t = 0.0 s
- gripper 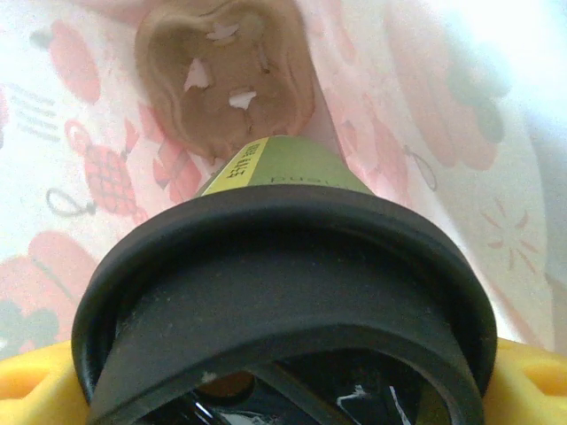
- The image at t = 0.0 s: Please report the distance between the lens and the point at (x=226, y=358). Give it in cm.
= 4.9
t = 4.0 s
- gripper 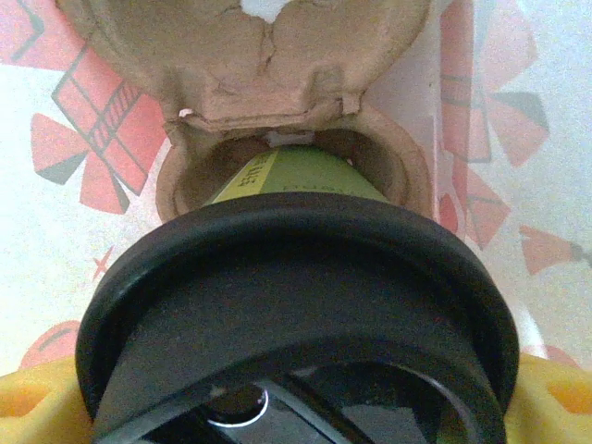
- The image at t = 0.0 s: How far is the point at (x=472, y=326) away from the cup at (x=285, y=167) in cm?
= 5.4
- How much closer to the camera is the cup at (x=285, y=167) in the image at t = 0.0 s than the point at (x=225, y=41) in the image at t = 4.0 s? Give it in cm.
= 3.8
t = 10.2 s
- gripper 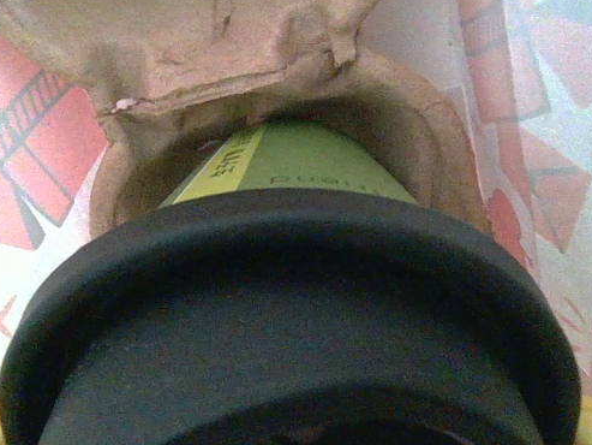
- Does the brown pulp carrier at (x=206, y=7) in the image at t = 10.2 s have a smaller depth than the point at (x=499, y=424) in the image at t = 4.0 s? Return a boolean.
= false
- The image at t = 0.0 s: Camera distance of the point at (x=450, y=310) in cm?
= 6.9
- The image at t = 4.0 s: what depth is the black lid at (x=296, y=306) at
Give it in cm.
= 5.5
